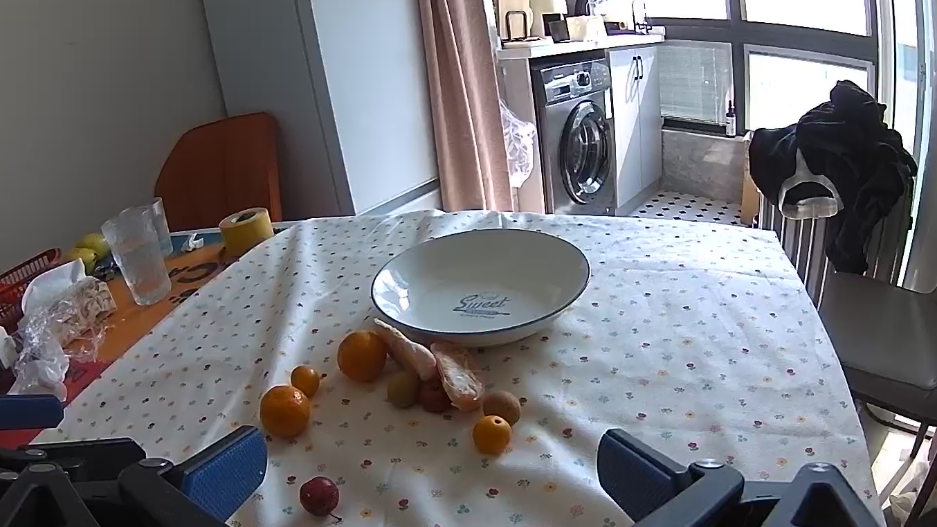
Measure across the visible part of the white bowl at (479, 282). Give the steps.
Physical size ≈ 20.2 cm
Edge pixels: (370, 287), (586, 287)
Size in pixels = 586 - 370 = 216 px
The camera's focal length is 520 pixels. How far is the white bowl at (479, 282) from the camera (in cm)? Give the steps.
Depth = focal length * physical size / size in pixels = 520 * 20.2 / 216 = 48.6 cm
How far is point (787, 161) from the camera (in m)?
1.01
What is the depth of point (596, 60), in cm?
193.2
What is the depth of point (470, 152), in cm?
144.9
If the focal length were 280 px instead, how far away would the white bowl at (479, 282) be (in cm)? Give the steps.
Depth = focal length * physical size / size in pixels = 280 * 20.2 / 216 = 26.2 cm
